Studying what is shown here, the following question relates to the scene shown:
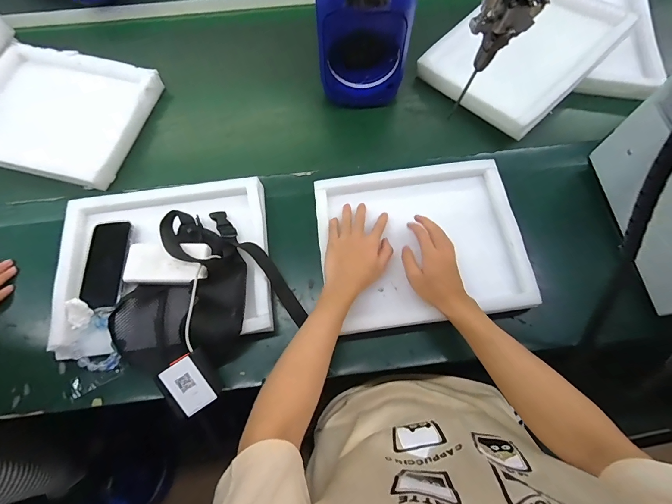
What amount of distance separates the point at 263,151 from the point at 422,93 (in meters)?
0.411

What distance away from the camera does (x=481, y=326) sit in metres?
0.506

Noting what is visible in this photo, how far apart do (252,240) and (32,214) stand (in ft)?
1.485

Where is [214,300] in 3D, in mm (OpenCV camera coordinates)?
(-203, 80, 582)

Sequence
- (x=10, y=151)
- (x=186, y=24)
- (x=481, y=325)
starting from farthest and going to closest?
(x=186, y=24)
(x=10, y=151)
(x=481, y=325)

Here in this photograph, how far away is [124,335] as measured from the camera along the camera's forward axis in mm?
571

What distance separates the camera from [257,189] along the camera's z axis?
2.134ft

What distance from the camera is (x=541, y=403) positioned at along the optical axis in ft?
1.434

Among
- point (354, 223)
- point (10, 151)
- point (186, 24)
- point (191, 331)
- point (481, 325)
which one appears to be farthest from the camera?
point (186, 24)

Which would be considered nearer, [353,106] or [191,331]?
[191,331]

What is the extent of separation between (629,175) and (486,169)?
233 millimetres

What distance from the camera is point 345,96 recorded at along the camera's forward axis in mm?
767

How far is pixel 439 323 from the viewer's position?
1.935ft

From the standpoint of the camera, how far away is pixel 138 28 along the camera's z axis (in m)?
0.783

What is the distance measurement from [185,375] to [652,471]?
0.576 metres

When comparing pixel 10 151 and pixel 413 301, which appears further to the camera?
pixel 10 151

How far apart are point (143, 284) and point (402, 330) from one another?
0.454m

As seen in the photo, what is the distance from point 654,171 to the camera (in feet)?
1.162

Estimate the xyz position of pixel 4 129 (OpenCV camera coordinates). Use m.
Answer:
(-0.680, -0.251, 0.718)

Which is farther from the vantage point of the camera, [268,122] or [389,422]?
[268,122]

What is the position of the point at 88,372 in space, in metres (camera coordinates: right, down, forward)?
(-0.404, 0.197, 0.573)

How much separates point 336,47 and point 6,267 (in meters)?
0.736

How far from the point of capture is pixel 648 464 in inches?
13.82
